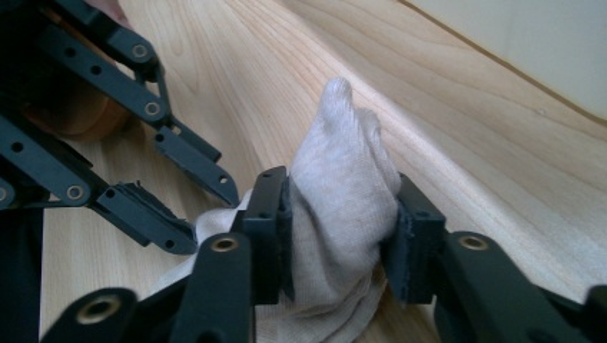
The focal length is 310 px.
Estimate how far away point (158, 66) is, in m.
0.12
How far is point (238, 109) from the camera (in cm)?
16.9
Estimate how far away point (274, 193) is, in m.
0.08
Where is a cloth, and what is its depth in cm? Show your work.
Position in the image: (344, 193)
Opposite edges: (292, 208), (390, 231)
Size in pixels = sqrt((390 - 292)^2 + (231 - 208)^2) = 101 px
Real size: about 2.5 cm
Depth = focal length * real size / size in pixels = 310 * 2.5 / 101 = 7.7 cm
